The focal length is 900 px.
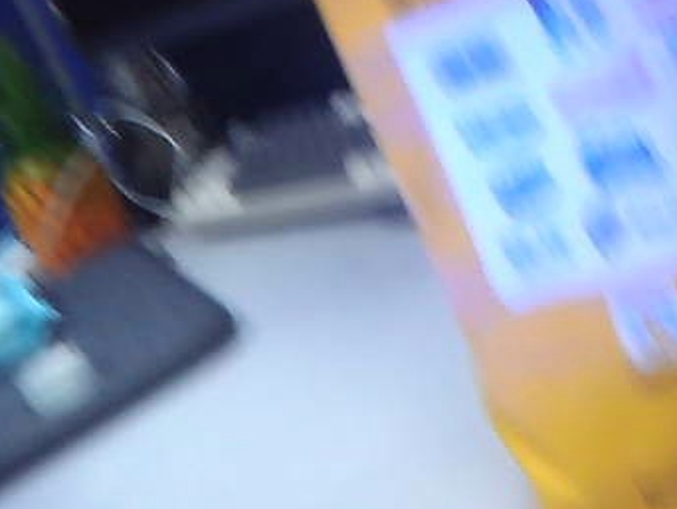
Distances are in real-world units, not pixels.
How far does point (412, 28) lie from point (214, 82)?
2.159ft

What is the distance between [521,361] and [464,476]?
0.124 meters

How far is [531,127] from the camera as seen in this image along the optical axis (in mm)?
249

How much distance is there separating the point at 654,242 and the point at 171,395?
1.215 ft

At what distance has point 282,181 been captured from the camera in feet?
2.435

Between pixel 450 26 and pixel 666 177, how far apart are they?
0.071 metres

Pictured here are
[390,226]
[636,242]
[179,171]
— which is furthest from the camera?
[179,171]

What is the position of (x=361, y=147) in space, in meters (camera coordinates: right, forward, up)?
(0.018, 0.719, 0.084)

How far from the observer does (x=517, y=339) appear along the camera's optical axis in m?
0.283

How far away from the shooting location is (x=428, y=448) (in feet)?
1.376

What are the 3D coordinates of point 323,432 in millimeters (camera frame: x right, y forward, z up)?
(-8, 463, -92)

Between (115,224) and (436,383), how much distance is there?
1.524 feet

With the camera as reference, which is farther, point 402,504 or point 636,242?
point 402,504

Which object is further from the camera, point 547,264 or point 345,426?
point 345,426

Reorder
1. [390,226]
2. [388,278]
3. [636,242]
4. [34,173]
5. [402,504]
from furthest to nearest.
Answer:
[34,173]
[390,226]
[388,278]
[402,504]
[636,242]

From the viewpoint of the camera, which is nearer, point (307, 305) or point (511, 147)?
point (511, 147)

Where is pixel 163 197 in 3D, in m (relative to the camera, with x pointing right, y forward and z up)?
(-0.172, 0.874, 0.057)

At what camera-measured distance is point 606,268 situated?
10.47 inches

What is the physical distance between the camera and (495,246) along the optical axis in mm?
269

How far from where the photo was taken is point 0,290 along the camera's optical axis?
0.694 meters

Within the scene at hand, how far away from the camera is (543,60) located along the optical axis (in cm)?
24.0

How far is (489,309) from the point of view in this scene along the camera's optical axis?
0.280 metres

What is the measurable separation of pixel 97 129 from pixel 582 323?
2.117ft
